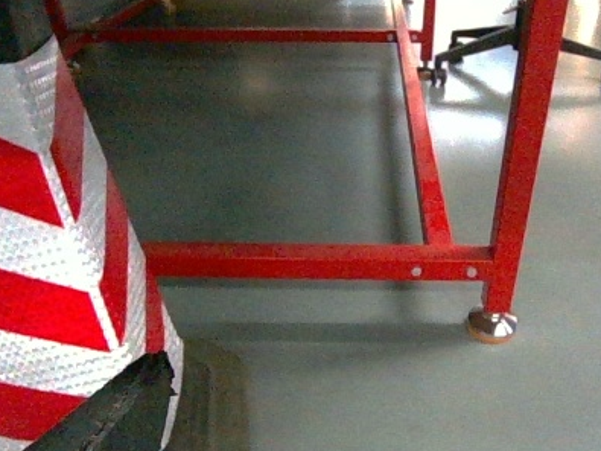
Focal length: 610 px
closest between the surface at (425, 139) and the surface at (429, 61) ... The surface at (425, 139)
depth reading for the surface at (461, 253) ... 3 ft
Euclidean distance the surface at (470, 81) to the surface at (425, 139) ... 3 ft
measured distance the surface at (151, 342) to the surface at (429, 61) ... 5 ft
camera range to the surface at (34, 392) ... 2 ft
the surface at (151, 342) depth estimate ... 2 ft
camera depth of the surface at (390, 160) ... 5 ft
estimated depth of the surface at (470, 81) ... 7 ft
